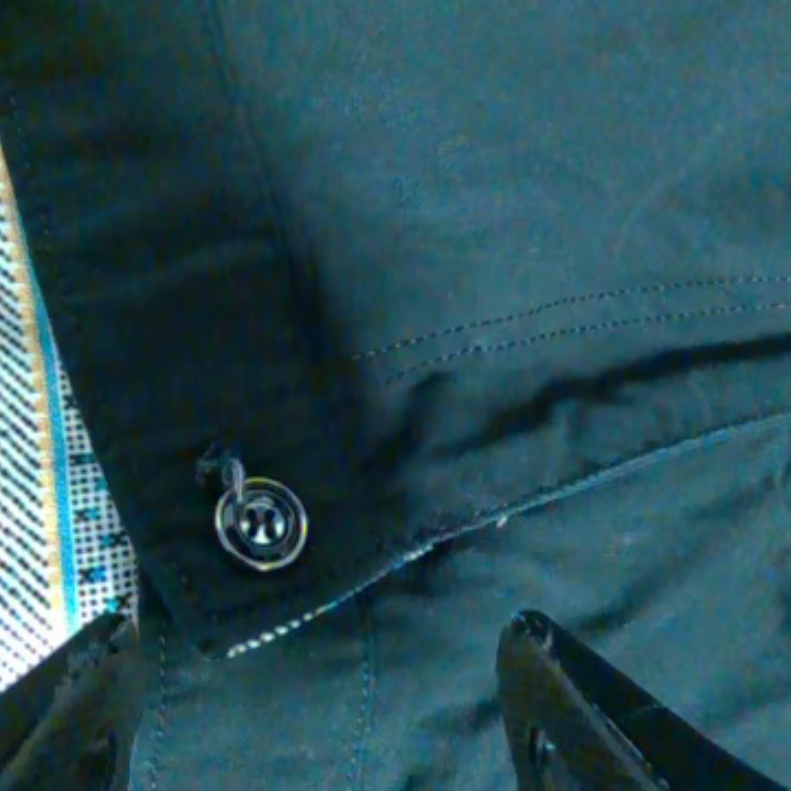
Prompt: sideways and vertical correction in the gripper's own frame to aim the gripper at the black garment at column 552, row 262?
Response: right: 1.9 inches / up: 1.2 inches

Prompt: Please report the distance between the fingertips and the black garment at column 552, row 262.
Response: about 3.8 inches

